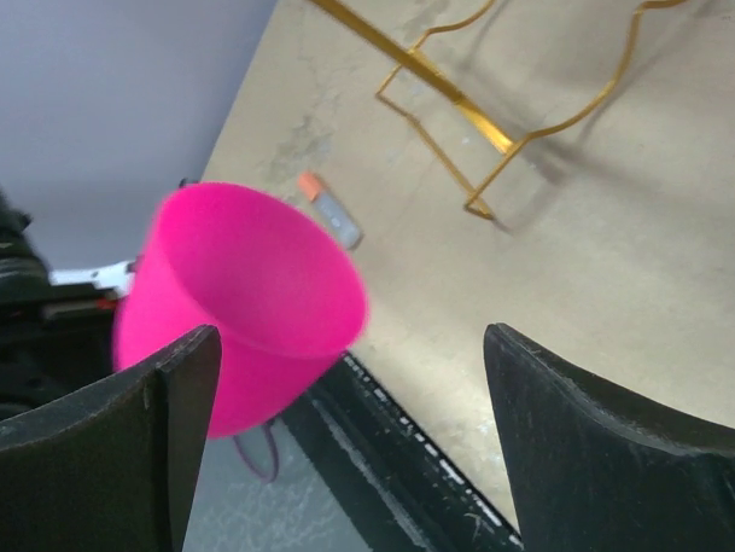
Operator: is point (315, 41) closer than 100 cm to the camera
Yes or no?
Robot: Yes
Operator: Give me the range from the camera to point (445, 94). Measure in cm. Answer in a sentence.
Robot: In this image, the depth of point (445, 94) is roughly 40.5 cm.
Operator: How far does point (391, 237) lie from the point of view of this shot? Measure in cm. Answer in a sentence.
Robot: The range from the camera to point (391, 237) is 50.1 cm.
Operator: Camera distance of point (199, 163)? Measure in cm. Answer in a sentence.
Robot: From the lens, point (199, 163) is about 80.1 cm away.
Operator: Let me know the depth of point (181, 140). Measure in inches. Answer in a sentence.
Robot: From the viewpoint of this photo, point (181, 140) is 30.1 in away.
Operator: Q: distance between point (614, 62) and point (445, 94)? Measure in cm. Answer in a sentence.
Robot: Taking depth into account, point (614, 62) and point (445, 94) are 12.2 cm apart.
